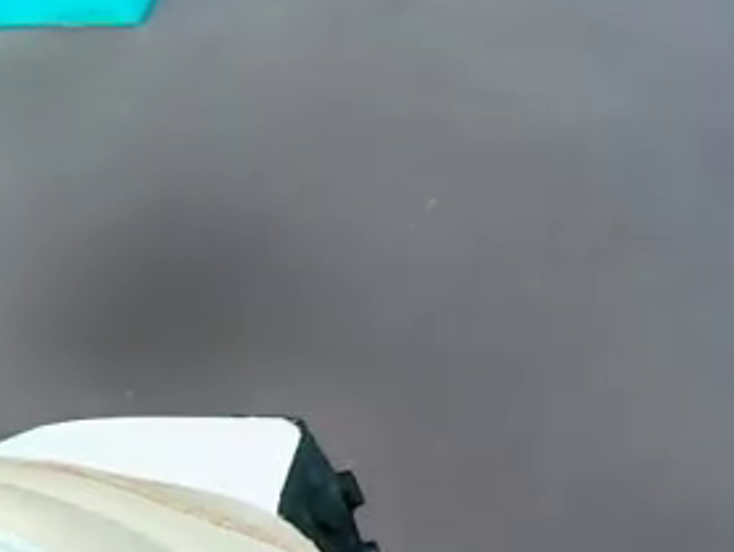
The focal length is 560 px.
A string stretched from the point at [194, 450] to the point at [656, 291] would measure 38.6 centimeters.
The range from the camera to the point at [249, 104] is 39.6 centimeters.
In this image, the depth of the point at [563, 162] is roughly 40.6 centimeters.
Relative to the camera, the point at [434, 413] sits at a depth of 36.2 centimeters.
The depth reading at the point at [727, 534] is 36.1 centimeters.
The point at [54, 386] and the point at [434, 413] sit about 26.8 centimeters from each other.
